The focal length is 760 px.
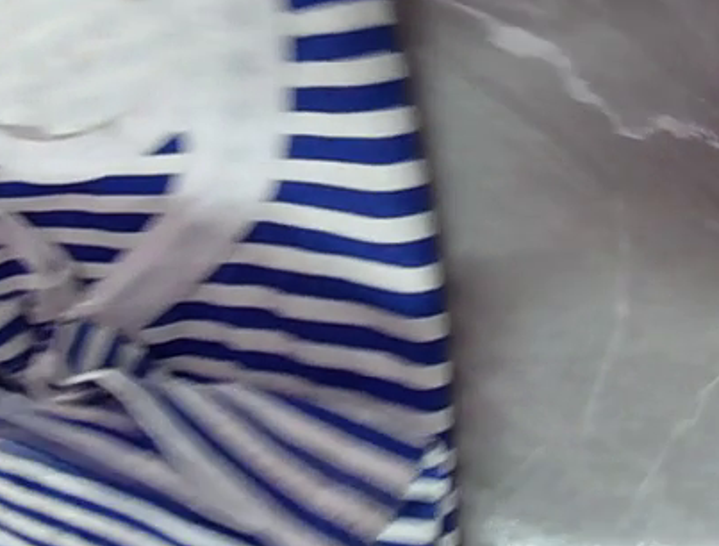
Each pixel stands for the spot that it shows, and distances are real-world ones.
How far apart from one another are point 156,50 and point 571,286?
0.345 feet

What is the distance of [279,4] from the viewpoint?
0.409 feet

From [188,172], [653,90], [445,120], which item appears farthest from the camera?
[188,172]

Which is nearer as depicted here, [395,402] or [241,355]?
[395,402]

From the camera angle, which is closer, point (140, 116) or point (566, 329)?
point (566, 329)

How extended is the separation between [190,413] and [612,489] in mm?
83

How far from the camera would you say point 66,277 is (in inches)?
7.97

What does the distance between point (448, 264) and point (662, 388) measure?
4.6 cm

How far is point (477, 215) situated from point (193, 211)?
2.73 inches

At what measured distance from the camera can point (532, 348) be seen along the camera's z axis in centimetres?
13.5

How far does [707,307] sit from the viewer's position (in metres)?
0.115

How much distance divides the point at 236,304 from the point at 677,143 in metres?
0.101

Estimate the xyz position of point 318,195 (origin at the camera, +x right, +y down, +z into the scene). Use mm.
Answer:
(-8, -15, 145)

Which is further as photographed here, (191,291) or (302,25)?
(191,291)

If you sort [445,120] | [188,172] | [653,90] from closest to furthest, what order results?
[653,90], [445,120], [188,172]

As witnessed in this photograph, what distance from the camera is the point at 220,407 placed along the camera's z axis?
0.462ft

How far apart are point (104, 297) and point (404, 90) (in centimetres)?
10.8

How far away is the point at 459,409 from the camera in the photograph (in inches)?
5.79

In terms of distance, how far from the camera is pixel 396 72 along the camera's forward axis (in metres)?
0.126

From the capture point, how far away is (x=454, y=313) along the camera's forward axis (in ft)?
0.465

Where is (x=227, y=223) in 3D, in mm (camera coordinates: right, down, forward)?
(-29, -11, 165)

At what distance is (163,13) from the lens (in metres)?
0.159

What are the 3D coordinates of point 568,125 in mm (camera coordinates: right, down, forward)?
(35, -24, 120)
